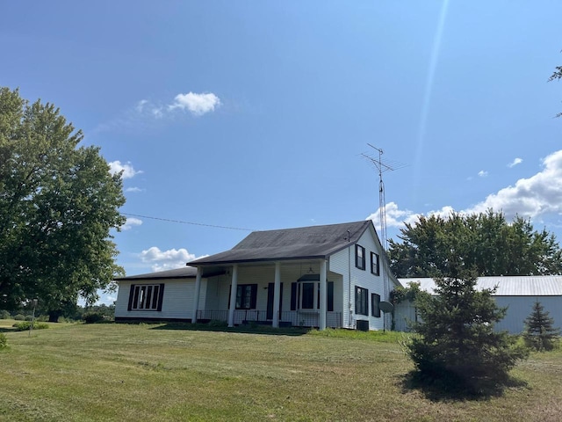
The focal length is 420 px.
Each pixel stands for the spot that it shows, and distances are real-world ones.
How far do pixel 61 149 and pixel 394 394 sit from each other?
2255cm

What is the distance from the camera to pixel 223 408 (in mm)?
6316

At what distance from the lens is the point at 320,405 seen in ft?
21.4

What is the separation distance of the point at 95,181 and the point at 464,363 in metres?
21.5

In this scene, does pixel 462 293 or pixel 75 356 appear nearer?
pixel 462 293

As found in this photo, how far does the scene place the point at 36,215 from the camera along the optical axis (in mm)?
21391

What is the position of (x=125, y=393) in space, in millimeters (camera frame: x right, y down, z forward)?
(-2594, 3033, 7020)

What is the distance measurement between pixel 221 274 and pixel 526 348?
1924 centimetres

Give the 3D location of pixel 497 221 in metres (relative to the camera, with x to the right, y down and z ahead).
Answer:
(22.98, 1.07, 44.78)

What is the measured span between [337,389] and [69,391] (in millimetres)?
4530

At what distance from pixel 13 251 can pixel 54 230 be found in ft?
6.87

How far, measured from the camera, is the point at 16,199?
2130 cm

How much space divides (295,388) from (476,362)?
3.25m

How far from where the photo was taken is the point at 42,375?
8.18m

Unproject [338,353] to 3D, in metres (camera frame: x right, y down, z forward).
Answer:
(1.62, 4.01, 11.84)

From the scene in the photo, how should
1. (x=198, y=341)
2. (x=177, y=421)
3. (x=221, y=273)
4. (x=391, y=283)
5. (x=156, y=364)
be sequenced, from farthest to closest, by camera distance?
(x=391, y=283), (x=221, y=273), (x=198, y=341), (x=156, y=364), (x=177, y=421)

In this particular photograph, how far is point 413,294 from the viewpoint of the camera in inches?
1109

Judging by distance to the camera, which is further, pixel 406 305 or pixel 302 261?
pixel 406 305

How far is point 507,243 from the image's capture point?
4156 cm

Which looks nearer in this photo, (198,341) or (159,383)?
(159,383)

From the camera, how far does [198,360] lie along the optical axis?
10148 mm

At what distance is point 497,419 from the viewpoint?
19.9 feet

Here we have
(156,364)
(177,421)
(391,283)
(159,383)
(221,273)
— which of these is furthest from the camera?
(391,283)
